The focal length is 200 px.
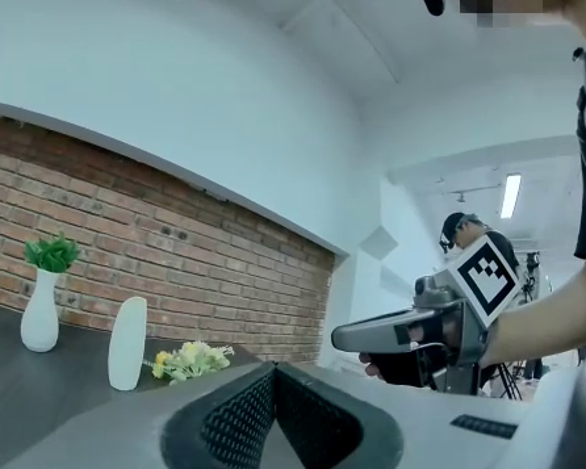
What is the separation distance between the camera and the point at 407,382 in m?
0.18

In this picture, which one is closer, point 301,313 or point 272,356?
point 272,356

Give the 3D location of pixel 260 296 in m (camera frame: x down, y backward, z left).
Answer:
(0.328, -1.009, 0.171)

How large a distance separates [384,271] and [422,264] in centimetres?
156.0

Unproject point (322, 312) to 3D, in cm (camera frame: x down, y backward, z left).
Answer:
(55.2, -134.6, -22.0)

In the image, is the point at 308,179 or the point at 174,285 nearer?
the point at 174,285

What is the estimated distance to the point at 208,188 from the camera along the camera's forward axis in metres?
0.83

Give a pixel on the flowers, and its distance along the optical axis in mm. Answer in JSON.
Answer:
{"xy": [191, 360], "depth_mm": 377}

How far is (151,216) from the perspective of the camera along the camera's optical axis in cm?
70.2

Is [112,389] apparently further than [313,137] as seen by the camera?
No

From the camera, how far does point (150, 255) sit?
67.3 centimetres

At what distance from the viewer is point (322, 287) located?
1374 mm

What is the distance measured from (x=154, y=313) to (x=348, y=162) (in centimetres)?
165.3

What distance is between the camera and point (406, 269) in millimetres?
2252

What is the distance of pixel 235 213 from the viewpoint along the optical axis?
38.63 inches

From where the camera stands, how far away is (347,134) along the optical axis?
1.68 meters

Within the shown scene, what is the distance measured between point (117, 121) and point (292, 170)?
0.85 meters

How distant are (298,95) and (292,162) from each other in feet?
1.96
